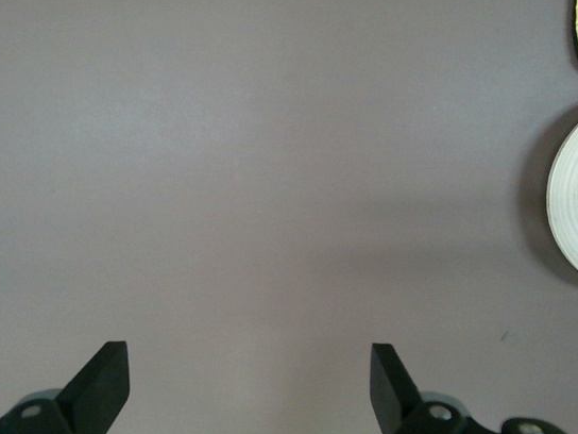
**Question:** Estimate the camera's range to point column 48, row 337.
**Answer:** roughly 26.3 inches

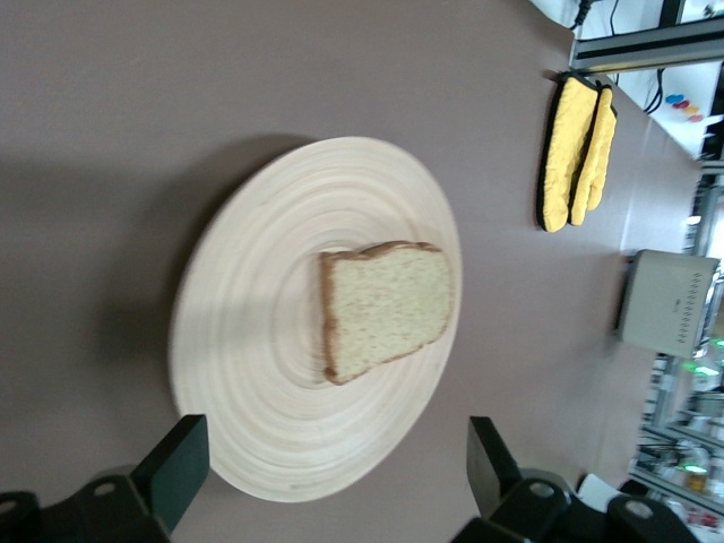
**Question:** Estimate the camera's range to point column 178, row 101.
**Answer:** roughly 10.7 inches

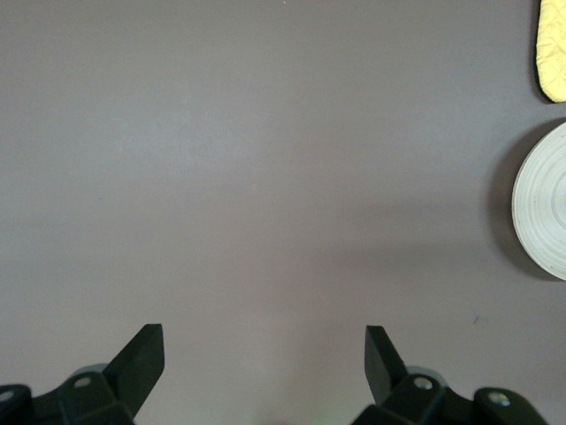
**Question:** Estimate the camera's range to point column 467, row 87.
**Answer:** roughly 23.6 inches

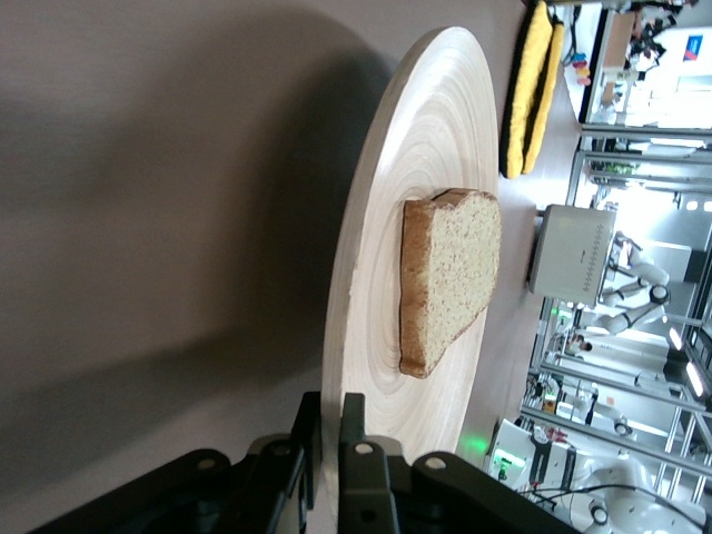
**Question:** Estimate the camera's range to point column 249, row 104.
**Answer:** roughly 7.3 inches

